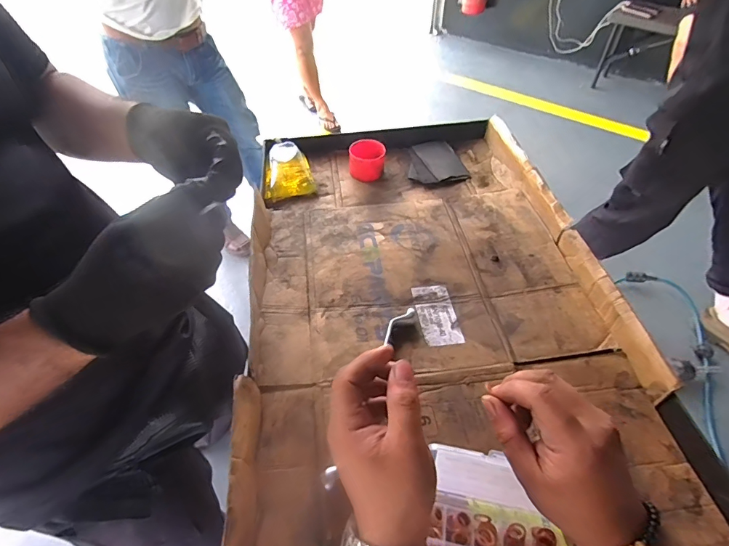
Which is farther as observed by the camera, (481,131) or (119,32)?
(119,32)

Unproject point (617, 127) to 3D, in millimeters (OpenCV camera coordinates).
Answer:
(1325, -770, 2276)

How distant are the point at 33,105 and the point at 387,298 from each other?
0.49 m

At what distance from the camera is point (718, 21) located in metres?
0.82

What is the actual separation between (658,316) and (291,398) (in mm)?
1569

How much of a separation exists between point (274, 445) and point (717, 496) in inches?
17.03

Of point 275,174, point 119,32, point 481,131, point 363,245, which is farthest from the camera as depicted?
point 119,32

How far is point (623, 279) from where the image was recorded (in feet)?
5.34

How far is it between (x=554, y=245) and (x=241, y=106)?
47.63 inches

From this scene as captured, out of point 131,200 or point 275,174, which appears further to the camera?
point 275,174

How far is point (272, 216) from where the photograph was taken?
0.69 m

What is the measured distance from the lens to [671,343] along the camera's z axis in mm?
1533

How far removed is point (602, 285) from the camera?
54.8 cm

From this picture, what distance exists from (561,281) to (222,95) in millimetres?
1215

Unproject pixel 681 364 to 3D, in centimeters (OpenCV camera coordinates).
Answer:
(96.8, 28.2, 133.8)

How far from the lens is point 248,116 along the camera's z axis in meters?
1.48

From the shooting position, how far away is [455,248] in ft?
2.14

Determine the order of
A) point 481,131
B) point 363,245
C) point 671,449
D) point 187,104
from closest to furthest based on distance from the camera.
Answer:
point 671,449
point 363,245
point 481,131
point 187,104

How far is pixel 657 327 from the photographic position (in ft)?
5.15

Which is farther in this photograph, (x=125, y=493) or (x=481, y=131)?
(x=481, y=131)

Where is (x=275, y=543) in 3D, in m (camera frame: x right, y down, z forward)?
(-0.087, 0.259, 0.393)

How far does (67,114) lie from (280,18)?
196.6 centimetres

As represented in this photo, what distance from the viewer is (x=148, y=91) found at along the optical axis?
1.18 metres
